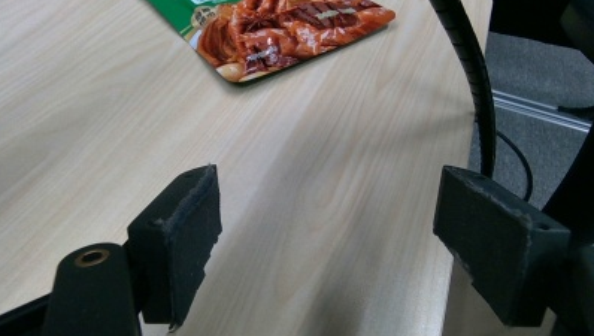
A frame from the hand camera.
* **nearer the camera, the surface at 530,200 or the surface at 255,121:** The surface at 255,121
* **nearer of the surface at 302,294 and the surface at 205,45:** The surface at 302,294
* **the surface at 308,163 z-depth:** 0.189 m
* **distance from camera to the surface at 191,103:** 0.217 m
* **measured depth of the surface at 332,130:** 0.204 m
* **spatial distance the surface at 332,130 to the surface at 255,121:** 0.049 m
* **direct distance the surface at 302,294–the surface at 308,163:** 0.074 m
